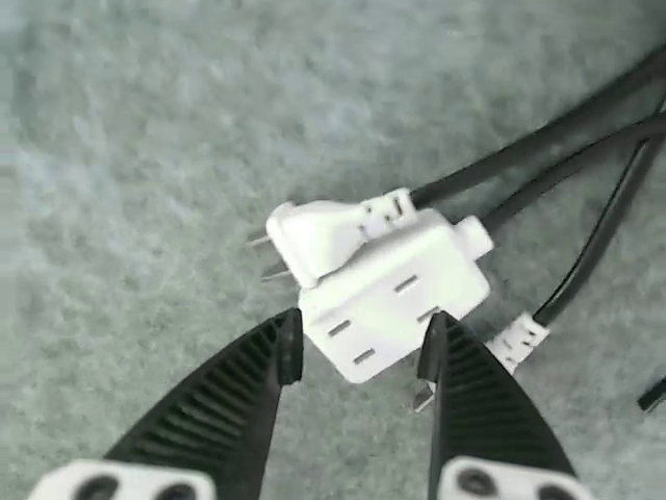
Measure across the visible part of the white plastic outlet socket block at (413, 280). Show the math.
Real size: about 5.9 cm
Endpoints: (318, 348), (485, 231)
Size in pixels = sqrt((485 - 318)^2 + (348 - 231)^2) = 204 px
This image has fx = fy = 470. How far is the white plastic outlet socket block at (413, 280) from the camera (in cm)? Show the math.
Distance = focal length * real size / size in pixels = 470 * 5.9 / 204 = 13.6 cm
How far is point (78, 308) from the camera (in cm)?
16.0
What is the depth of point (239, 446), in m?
0.09
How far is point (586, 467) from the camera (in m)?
0.19
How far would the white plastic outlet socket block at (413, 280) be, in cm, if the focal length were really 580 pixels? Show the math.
Distance = focal length * real size / size in pixels = 580 * 5.9 / 204 = 16.8 cm
